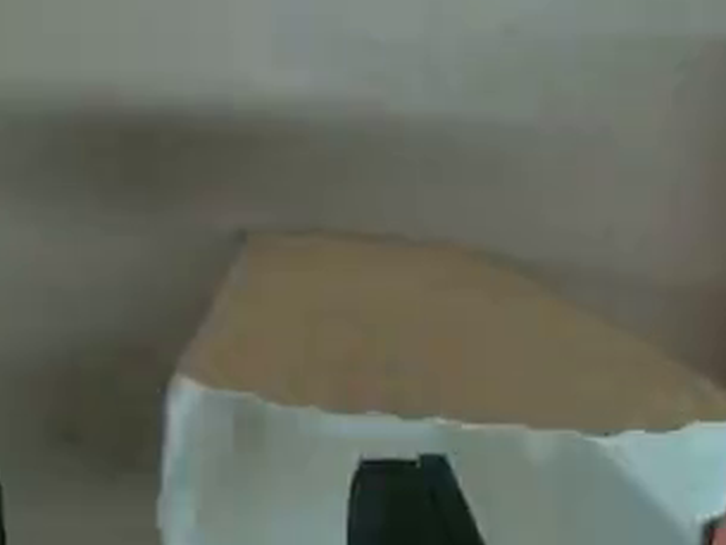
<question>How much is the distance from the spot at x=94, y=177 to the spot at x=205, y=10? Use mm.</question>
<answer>59</answer>
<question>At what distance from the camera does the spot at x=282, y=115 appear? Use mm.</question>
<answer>265</answer>
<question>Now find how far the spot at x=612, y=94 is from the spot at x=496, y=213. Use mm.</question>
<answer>47</answer>
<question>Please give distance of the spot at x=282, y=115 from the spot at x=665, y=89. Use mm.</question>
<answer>111</answer>
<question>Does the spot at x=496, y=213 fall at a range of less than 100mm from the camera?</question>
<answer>no</answer>
